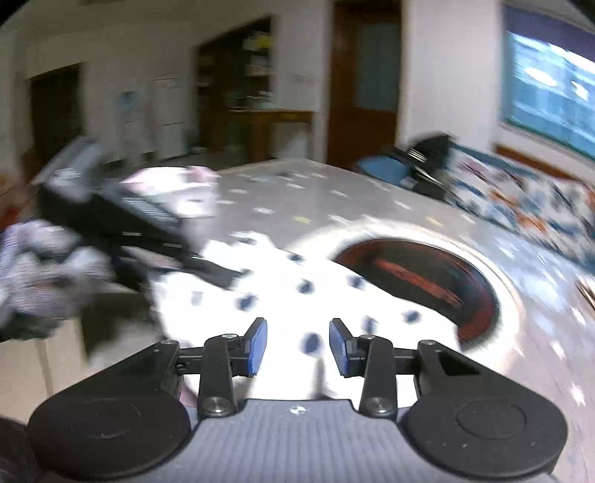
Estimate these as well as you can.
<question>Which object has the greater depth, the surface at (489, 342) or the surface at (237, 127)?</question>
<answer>the surface at (237, 127)</answer>
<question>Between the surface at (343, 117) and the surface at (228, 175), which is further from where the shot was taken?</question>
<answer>the surface at (343, 117)</answer>
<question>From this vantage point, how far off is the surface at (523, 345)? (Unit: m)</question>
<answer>0.22 metres</answer>
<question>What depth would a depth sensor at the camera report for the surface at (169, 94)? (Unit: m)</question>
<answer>3.69 metres</answer>
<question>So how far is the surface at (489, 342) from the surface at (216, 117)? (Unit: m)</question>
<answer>4.50 metres</answer>
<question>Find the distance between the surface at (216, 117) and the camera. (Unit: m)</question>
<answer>3.82 metres</answer>
